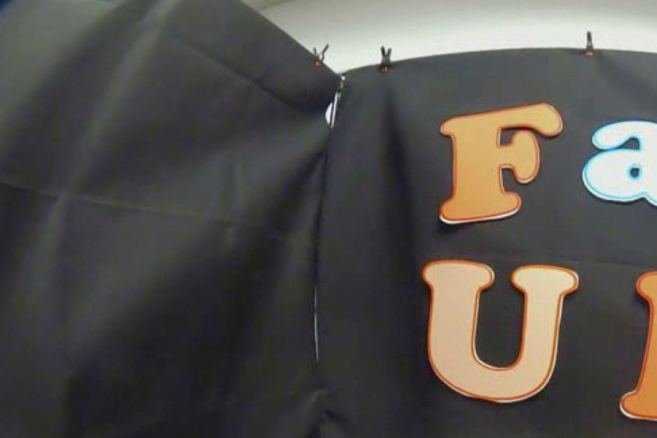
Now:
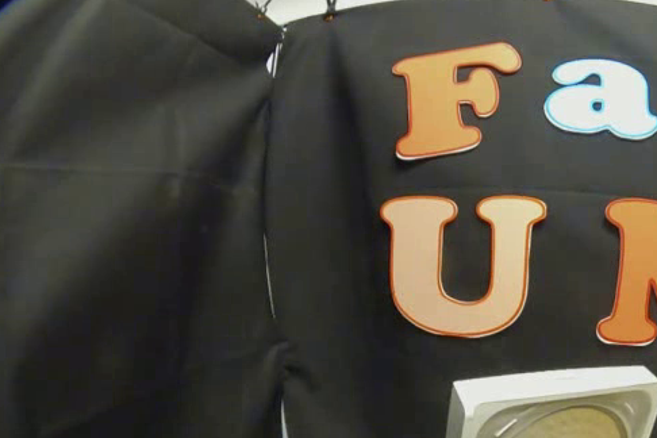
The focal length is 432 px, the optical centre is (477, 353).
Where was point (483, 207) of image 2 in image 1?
[518, 276]
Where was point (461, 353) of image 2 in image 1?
[489, 416]
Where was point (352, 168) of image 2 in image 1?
[399, 226]
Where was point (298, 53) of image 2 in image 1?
[354, 104]
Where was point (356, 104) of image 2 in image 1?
[406, 161]
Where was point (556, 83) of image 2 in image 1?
[595, 147]
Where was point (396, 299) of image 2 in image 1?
[432, 359]
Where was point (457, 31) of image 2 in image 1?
[502, 90]
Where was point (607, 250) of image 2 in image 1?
[636, 324]
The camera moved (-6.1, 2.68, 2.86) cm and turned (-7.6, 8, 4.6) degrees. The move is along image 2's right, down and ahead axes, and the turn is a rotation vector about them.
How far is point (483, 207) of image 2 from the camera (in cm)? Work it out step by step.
In image 1: (518, 276)
Lens distortion: too large to triangulate
Depth ≈ 78.0 cm
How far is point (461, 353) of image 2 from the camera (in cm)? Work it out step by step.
In image 1: (489, 416)
Lens distortion: too large to triangulate
Depth ≈ 86.7 cm
